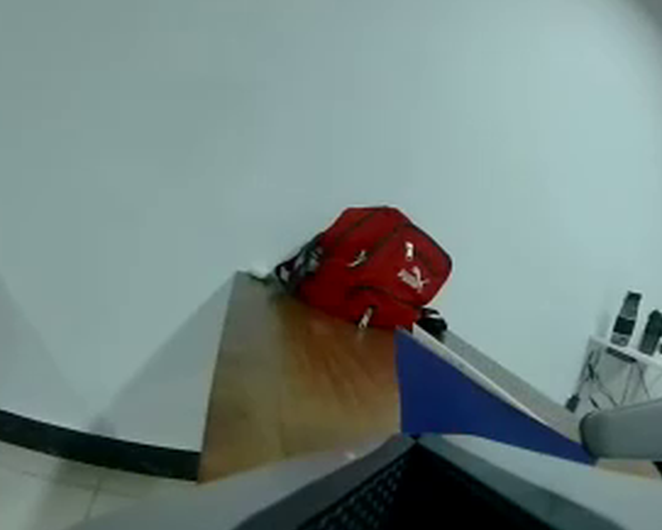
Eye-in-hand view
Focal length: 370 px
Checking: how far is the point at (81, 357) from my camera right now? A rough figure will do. Maybe 0.99 m.
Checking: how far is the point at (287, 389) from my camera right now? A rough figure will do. Maybe 0.46 m.
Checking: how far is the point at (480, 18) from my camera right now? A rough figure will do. Maybe 1.04 m.
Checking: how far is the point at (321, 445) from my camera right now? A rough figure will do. Maybe 0.36 m.
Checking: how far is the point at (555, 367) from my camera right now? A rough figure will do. Maybe 1.36 m.
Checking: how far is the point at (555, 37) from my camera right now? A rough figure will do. Maybe 1.10 m.
